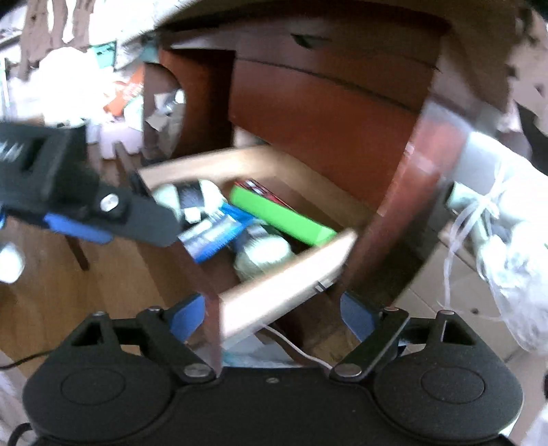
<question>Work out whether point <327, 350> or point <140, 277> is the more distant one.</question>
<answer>point <140, 277></answer>
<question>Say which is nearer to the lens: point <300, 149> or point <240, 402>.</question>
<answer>point <240, 402></answer>
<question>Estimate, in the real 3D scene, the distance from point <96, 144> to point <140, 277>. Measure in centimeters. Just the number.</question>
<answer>127.9</answer>
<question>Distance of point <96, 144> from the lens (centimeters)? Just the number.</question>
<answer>136.9</answer>
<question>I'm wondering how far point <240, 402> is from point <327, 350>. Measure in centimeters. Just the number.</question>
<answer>63.7</answer>
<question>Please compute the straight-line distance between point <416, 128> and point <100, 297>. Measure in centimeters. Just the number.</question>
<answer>81.7</answer>
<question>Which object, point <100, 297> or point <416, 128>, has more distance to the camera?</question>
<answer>point <100, 297></answer>
